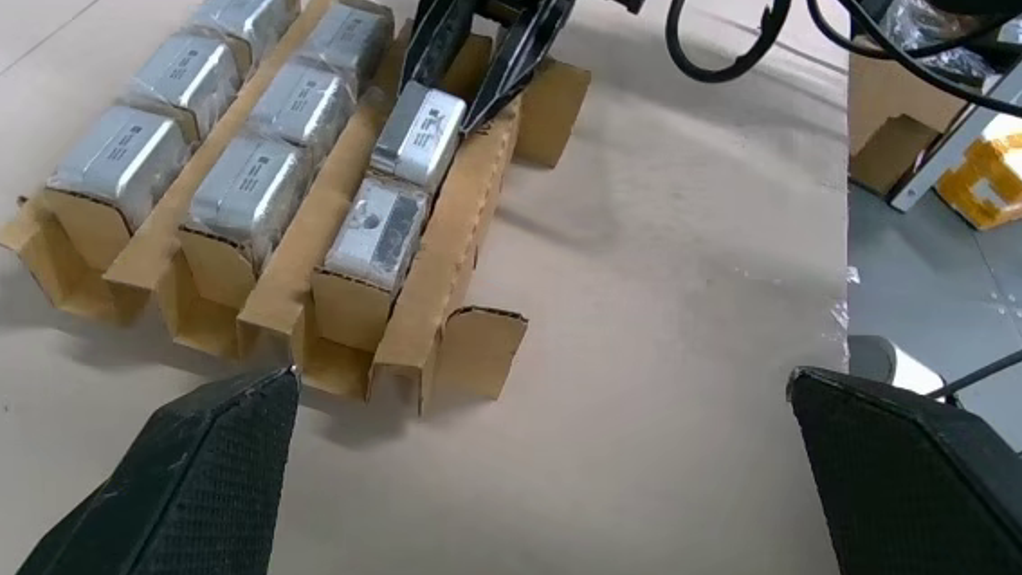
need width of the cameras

2.9 cm

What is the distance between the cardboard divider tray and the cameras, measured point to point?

8.1 cm

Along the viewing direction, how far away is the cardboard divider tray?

23.5 cm

